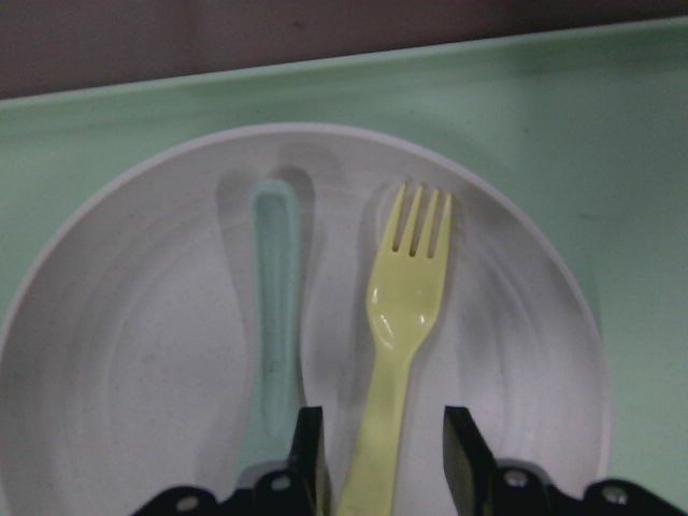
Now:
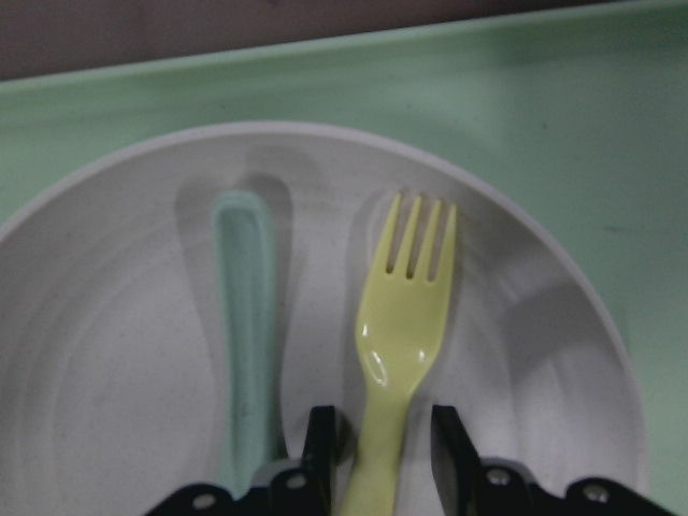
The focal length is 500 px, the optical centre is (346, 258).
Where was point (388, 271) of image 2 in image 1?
[394, 249]
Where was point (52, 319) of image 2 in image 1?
[112, 287]
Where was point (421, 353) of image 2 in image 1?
[422, 318]
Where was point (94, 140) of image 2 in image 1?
[148, 138]
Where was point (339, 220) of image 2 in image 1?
[353, 207]
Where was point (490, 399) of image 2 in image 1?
[480, 361]
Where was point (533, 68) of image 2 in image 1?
[516, 80]
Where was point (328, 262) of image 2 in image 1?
[343, 242]
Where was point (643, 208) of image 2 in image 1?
[610, 198]
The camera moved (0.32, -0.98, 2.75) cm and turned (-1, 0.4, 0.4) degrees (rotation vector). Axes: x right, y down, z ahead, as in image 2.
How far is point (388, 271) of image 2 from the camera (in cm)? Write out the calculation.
Match in image 1: (394, 249)
Lens distortion: small
With the camera's turn undone = (394, 249) rotated by (1, -0.4, -0.4) degrees = (390, 240)
Disparity in y = 240 − 271 = -31 px
Pixels from centre = 240 − 258 = -18 px
Depth = (focal length × move down − pixels from centre × move ahead) ÷ disparity = (500 × (-0.98) − (-18) × 2.75) ÷ (-31) = (-490 − (-49.5)) ÷ (-31) = -440.5 ÷ (-31) = 14.2 cm
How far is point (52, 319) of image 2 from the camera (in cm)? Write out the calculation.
Match in image 1: (112, 287)
Lens distortion: small
With the camera's turn undone = (112, 287) rotated by (1, -0.4, -0.4) degrees = (108, 280)
Disparity in x = 108 − 52 = 56 px
Pixels from centre = 108 − 346 = -238 px
Depth = (focal length × move right − pixels from centre × move ahead) ÷ disparity = (500 × 0.32 − (-238) × 2.75) ÷ 56 = (160 − (-654.5)) ÷ 56 = 814.5 ÷ 56 = 14.5 cm
